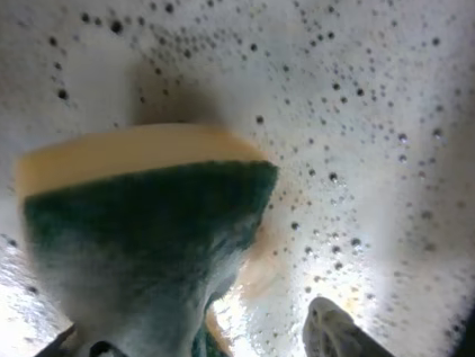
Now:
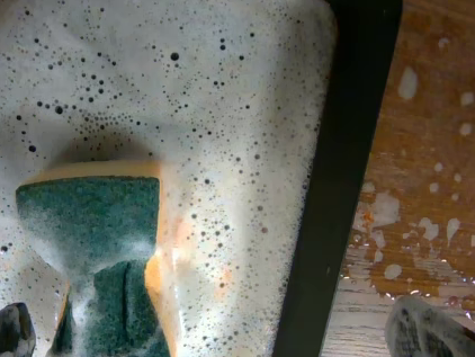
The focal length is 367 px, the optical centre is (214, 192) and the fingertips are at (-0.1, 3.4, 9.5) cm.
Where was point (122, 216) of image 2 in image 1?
[208, 236]
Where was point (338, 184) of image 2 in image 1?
out of view
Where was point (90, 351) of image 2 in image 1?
out of view
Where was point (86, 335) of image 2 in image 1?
out of view
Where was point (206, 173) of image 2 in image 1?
[335, 164]
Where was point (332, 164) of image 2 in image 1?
out of view
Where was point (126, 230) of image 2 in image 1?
[213, 255]
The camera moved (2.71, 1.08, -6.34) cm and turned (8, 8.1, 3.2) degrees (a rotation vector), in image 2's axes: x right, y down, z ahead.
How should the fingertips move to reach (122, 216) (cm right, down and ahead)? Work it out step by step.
Match in image 1: (208, 236)
Lens distortion: small
Corrected for the turn = (208, 236) rotated by (-8, -8.1, -3.2) degrees = (159, 292)
Disparity in y = 292 - 216 = 76 px
Pixels from centre = 292 - 192 = 100 px
Depth = (focal length * move down - pixels from centre * move ahead) / disparity = (367 * 1.08 - 100 * (-6.34)) / 76 = (396.36 - (-634)) / 76 = 1030.36 / 76 = 13.6 cm
Right of the camera = (x - centre x) * depth / focal length = (122 - 214) * 13.6 / 367 = -3.4 cm
Down from the camera = (y - centre y) * depth / focal length = (216 - 192) * 13.6 / 367 = 0.9 cm
From the fingertips = (right, down, depth) - fingertips = (-3.4, 0.9, 13.6) - (-0.1, 3.4, 9.5) = (-3.3, -2.5, 4.1) cm
Would the fingertips close on that exact spot? no
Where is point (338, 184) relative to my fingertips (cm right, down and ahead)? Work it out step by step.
Match in image 1: out of view, so can't triangulate
Depth by eye ~ 15.7 cm
Right of the camera = (x - centre x) * depth / focal length = (338 - 214) * 15.7 / 367 = 5.3 cm
Down from the camera = (y - centre y) * depth / focal length = (184 - 192) * 15.7 / 367 = -0.3 cm
From the fingertips = (right, down, depth) - fingertips = (5.3, -0.3, 15.7) - (-0.1, 3.4, 9.5) = (5.4, -3.7, 6.2) cm
Would the fingertips close on that exact spot? no
